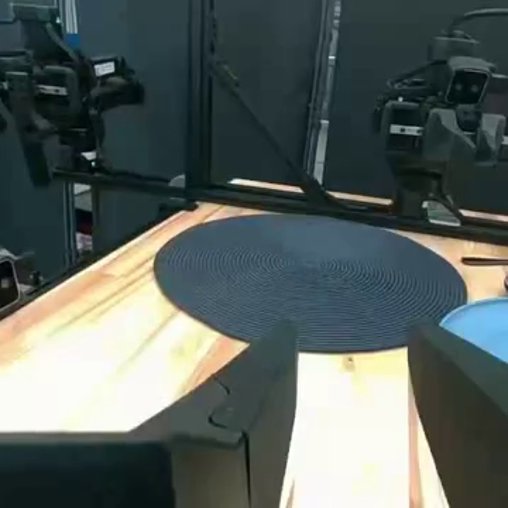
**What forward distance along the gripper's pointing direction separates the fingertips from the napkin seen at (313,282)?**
388 mm along the approach axis.

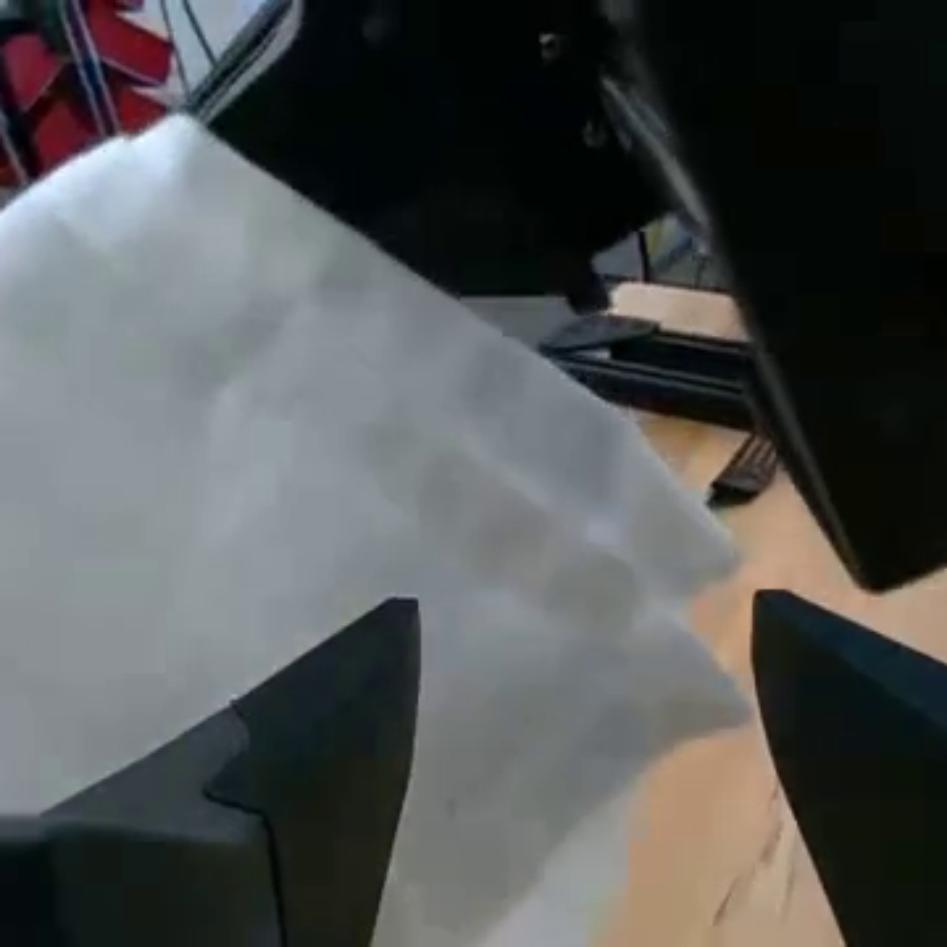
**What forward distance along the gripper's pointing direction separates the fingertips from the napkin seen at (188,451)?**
6 mm along the approach axis.

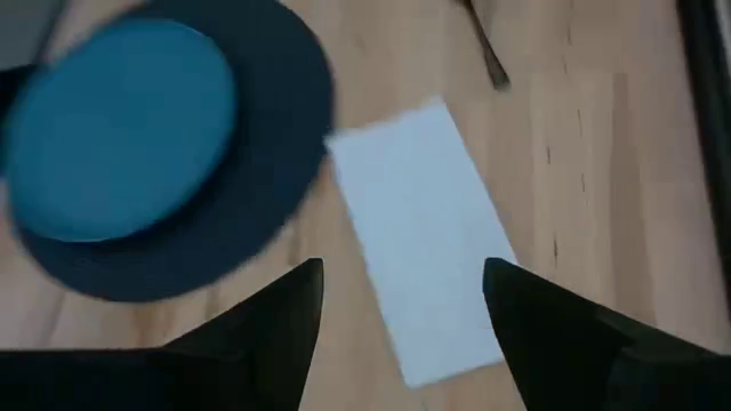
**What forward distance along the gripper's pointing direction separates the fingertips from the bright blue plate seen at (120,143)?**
305 mm along the approach axis.

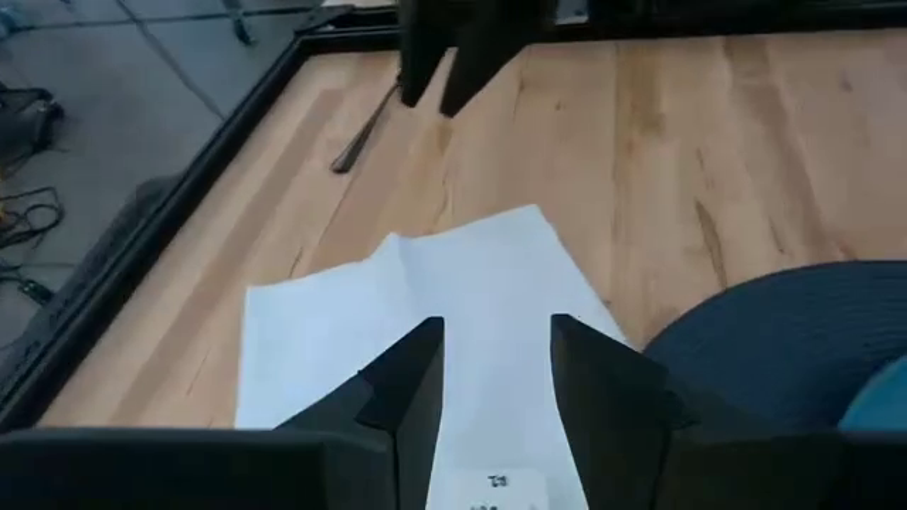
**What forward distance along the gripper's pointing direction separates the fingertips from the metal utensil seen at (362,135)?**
361 mm along the approach axis.

